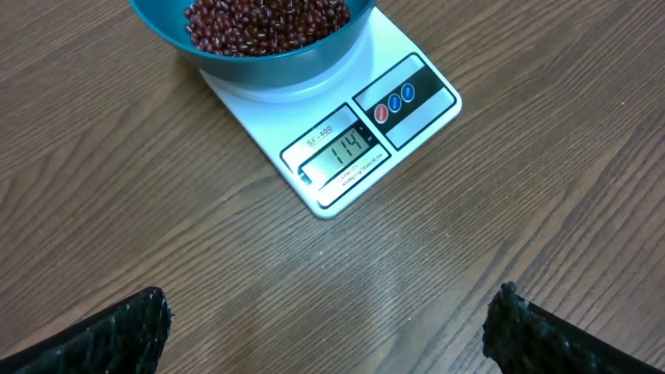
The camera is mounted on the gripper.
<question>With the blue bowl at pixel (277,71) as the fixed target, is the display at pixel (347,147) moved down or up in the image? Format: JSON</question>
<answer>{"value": "up"}</answer>
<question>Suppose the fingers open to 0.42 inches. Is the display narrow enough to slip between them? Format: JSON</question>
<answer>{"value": false}</answer>
